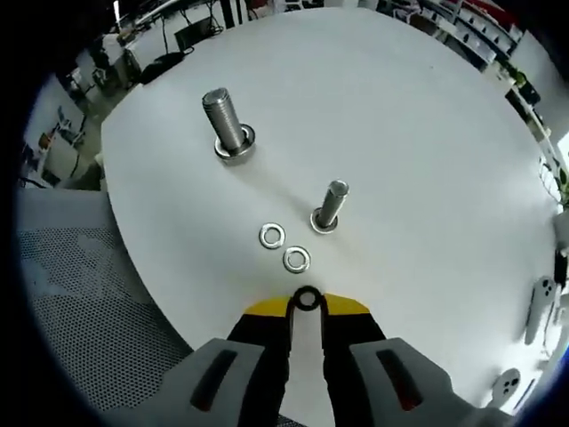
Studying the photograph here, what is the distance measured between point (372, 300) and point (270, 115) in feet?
0.64

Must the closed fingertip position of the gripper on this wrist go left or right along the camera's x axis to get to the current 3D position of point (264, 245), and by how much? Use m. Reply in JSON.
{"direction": "left", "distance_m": 0.036}

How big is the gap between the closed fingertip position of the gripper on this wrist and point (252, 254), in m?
0.05

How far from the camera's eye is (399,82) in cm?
20.4

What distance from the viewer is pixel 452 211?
0.475 feet

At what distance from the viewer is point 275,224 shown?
0.14 meters

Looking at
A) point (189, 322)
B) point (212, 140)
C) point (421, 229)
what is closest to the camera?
point (189, 322)

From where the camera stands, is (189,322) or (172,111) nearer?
(189,322)

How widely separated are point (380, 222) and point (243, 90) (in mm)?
214

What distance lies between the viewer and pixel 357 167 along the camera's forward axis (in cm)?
15.6

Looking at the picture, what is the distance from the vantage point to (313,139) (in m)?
0.16

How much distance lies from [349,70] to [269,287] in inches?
11.27

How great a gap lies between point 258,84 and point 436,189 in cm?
23.8

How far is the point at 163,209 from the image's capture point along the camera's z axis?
144 millimetres

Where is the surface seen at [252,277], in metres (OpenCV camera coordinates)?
(-0.034, 0.046, 0.129)

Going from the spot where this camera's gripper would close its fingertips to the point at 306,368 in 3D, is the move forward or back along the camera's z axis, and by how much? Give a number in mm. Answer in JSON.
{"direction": "back", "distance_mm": 20}

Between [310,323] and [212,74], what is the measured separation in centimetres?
33.7

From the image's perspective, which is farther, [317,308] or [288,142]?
[288,142]

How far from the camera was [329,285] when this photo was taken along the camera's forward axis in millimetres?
128

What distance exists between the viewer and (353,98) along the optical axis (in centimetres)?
18.4

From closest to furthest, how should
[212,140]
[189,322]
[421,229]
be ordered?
[189,322] → [421,229] → [212,140]

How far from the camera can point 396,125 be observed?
0.568 feet

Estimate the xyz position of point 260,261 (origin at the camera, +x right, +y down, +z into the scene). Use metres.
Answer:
(-0.027, 0.035, 0.133)

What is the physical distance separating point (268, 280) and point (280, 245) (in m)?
0.03

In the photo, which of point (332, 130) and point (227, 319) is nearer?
point (227, 319)

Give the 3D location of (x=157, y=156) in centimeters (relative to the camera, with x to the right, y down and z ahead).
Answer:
(-16.0, -6.6, 16.3)

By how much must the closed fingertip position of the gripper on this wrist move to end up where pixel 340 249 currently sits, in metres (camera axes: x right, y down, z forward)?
(0.021, -0.029, 0.008)
